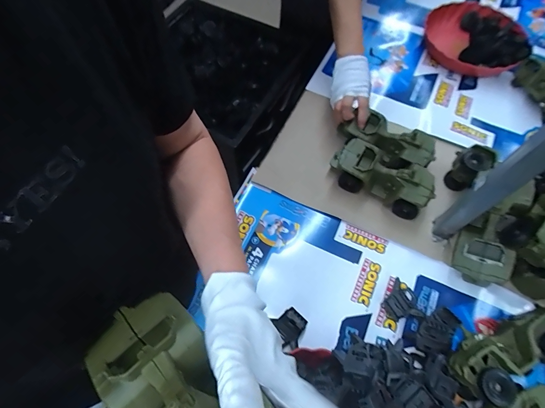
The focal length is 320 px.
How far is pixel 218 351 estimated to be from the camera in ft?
0.658

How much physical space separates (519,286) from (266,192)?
18.21 inches

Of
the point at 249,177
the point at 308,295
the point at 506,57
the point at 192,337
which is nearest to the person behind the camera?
the point at 192,337

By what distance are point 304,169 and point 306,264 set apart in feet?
0.782

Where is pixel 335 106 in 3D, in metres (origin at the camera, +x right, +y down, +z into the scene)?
(0.122, -0.189, 0.615)

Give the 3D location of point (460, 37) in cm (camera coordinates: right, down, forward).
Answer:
(47.1, -41.8, 79.8)

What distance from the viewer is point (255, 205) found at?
0.612 meters

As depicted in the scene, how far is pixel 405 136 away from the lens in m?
0.592

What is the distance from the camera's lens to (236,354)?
0.198 metres

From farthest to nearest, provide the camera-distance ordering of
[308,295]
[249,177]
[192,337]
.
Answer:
[249,177] > [308,295] > [192,337]

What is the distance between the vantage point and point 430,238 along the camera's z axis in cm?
58.9

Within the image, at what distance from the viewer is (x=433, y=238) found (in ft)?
1.931

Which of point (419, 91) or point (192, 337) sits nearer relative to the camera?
point (192, 337)

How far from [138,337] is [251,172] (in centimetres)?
42.0

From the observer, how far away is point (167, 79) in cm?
27.5

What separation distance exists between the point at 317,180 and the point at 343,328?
31.0cm

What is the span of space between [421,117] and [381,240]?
312 millimetres

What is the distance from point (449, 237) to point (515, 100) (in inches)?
16.62

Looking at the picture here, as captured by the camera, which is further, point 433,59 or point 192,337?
point 433,59

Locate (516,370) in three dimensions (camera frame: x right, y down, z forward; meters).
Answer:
(0.327, 0.223, 0.425)

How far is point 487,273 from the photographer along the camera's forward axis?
1.617 ft

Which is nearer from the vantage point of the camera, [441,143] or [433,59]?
[441,143]

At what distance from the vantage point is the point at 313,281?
0.548 metres
